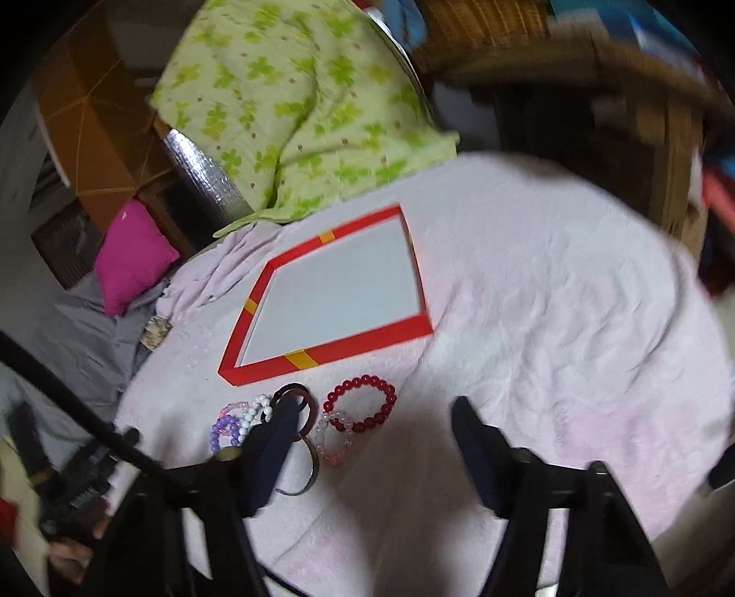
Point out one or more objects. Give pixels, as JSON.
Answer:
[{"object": "metal bangle", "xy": [308, 469]}]

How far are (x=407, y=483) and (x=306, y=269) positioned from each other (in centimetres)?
37.4

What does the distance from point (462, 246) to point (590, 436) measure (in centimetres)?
27.5

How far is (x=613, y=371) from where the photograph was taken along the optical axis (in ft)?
0.541

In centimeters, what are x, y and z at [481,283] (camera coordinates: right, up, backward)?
(11.9, 4.4, -29.2)

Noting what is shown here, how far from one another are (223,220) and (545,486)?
134.1 cm

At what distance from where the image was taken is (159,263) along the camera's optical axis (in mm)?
759

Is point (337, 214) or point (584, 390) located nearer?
point (584, 390)

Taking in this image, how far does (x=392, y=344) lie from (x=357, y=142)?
736 millimetres

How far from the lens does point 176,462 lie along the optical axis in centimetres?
29.2

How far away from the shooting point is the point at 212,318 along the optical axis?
53.8cm

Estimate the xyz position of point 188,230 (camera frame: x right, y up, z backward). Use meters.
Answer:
(-0.774, 0.393, -0.957)

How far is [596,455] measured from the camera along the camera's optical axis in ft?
0.452

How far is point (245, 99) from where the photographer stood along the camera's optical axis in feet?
2.199

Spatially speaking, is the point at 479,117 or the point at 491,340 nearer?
the point at 491,340

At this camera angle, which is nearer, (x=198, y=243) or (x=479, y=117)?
(x=479, y=117)

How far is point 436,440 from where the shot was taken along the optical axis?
19.7 cm

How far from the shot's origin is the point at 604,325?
191mm
